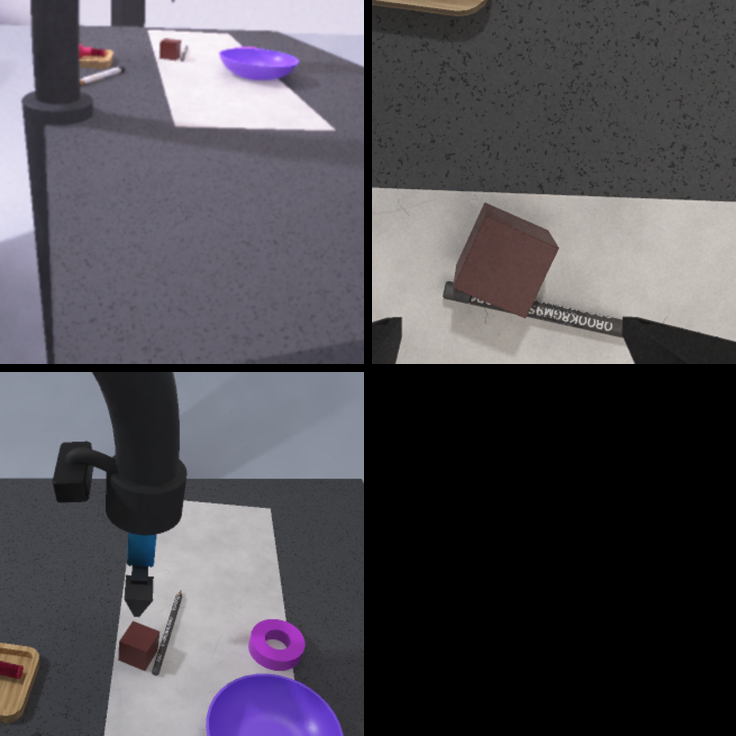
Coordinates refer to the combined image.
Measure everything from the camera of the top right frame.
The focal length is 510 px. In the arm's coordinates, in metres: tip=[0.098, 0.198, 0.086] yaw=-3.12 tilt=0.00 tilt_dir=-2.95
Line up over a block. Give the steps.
Block: at (505, 261)
Going straight down, the gripper lands at: (501, 255)
Gap right in the image ≈ 0.002 m
Gap up in the image ≈ -0.003 m
Image right, in the arm's axes = (cos(yaw), sin(yaw)) = (cos(-3.12), sin(-3.12)) = (-1.000, -0.022)
Image up, in the arm's axes = (-sin(yaw), cos(yaw)) = (0.022, -1.000)
Move = gap right × image right + gap up × image up = 0.002 × (-1.000, -0.022) + (-0.003) × (0.022, -1.000) = (-0.002, 0.003) m
Goal = tip + move = (0.098, 0.198) + (-0.002, 0.003) = (0.096, 0.201) m
Distance to move = √((-0.002)² + 0.003²) = 0.004 m
Lined up before moving (within 0.02 m)? 0.004 < 0.02, so yes
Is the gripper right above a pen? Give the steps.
Pen: at (549, 313)
Going straight down, the gripper lands at: (501, 255)
Gap right in the image ≈ 0.026 m
Gap up in the image ≈ -0.038 m
Image right, in the arm's axes = (cos(yaw), sin(yaw)) = (cos(-3.12), sin(-3.12)) = (-1.000, -0.022)
Image up, in the arm's axes = (-sin(yaw), cos(yaw)) = (0.022, -1.000)
Move = gap right × image right + gap up × image up = 0.026 × (-1.000, -0.022) + (-0.038) × (0.022, -1.000) = (-0.027, 0.037) m
Goal = tip + move = (0.098, 0.198) + (-0.027, 0.037) = (0.071, 0.235) m
Distance to move = √((-0.027)² + 0.037²) = 0.046 m
Lined up (within 0.02 m)? 0.046 ≥ 0.02, so no
